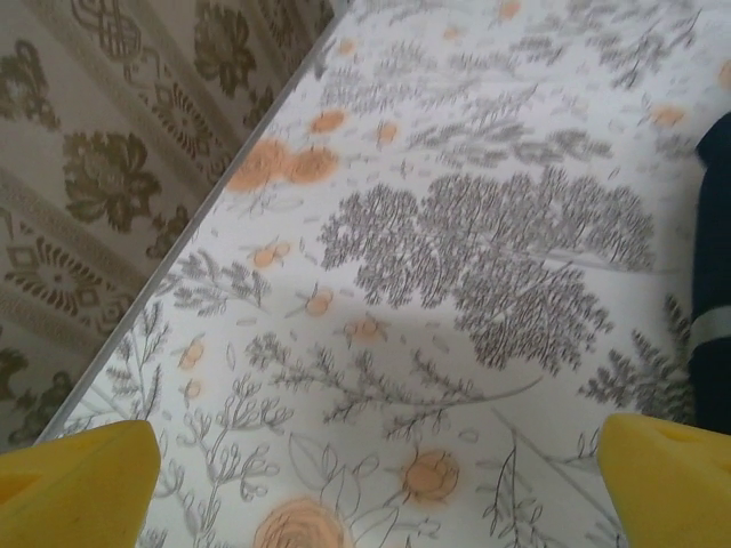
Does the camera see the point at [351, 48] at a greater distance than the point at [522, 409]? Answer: yep
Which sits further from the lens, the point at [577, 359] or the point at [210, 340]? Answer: the point at [210, 340]
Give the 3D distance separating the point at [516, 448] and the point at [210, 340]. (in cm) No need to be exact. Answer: 15 cm
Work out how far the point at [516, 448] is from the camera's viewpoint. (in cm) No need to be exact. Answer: 16 cm
